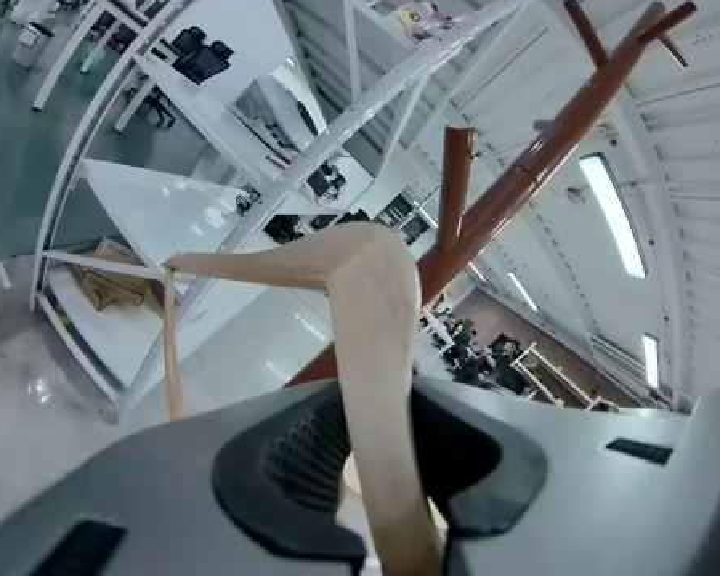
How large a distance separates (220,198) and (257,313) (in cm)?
87.1

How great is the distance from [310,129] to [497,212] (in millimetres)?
1008

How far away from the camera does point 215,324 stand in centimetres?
121.0

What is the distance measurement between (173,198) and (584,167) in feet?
7.623

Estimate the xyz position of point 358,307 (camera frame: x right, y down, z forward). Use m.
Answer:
(-0.001, 0.008, 0.096)

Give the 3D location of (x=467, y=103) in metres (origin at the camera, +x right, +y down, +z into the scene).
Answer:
(1.166, -2.002, 2.051)

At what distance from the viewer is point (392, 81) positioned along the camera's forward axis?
0.342 meters

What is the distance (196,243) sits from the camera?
2.352ft

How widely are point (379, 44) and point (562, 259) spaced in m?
3.726

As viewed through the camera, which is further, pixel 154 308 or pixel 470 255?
pixel 154 308

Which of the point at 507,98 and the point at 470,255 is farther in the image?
the point at 507,98

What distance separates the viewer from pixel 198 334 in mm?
1044

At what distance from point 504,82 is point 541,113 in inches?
16.58

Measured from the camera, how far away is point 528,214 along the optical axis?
2654mm

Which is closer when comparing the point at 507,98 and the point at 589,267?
the point at 507,98

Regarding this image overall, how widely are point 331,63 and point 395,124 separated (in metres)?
0.385

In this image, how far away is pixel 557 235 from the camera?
2.552 meters

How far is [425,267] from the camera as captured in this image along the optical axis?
0.600 feet

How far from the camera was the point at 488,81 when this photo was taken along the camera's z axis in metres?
1.569

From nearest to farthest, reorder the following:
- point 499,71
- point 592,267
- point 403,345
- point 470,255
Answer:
point 403,345, point 470,255, point 499,71, point 592,267

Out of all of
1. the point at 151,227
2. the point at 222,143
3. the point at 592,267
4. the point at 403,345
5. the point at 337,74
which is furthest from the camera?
the point at 592,267

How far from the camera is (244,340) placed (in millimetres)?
1398

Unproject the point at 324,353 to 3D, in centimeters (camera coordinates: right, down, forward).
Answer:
(-3.1, 5.8, 21.1)
